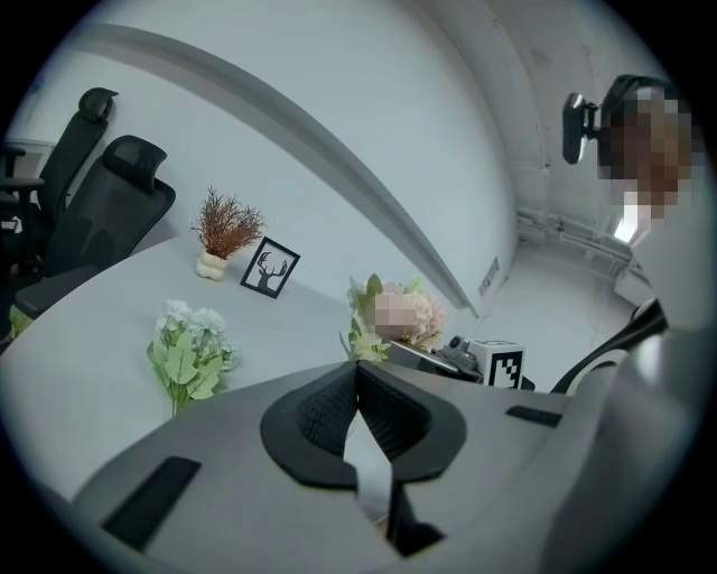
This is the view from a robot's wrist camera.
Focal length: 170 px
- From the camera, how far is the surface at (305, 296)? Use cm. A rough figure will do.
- About 86 cm.
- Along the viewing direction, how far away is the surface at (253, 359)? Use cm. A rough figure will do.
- 32 cm from the camera.
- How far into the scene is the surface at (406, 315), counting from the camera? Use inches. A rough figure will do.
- 7 in, roughly.
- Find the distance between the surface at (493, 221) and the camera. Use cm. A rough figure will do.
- 152 cm, roughly.
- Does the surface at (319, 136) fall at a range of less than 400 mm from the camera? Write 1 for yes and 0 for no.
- 0
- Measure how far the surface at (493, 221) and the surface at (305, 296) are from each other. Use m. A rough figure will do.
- About 2.05 m, straight-line.
